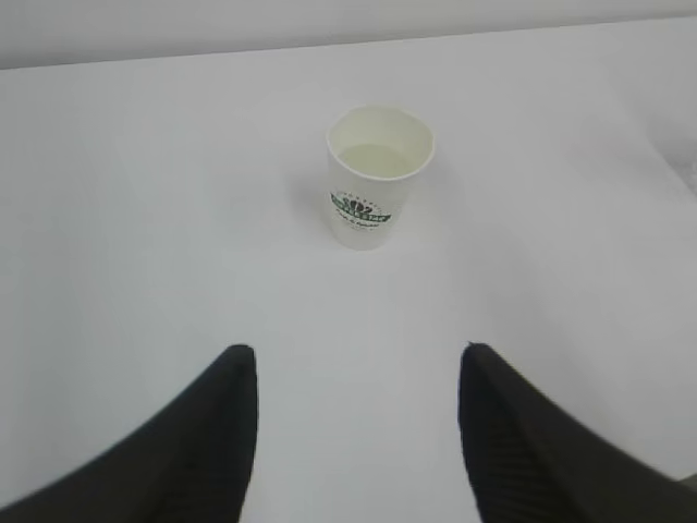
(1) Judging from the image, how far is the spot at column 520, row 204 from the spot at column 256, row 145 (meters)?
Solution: 0.283 m.
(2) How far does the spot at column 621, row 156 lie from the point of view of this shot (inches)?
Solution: 24.5 in.
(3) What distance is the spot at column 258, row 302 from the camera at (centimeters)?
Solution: 46.1 cm.
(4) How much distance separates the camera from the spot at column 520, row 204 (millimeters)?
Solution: 560 mm.
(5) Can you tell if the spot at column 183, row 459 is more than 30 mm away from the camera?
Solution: Yes.
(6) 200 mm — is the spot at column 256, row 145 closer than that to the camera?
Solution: No.
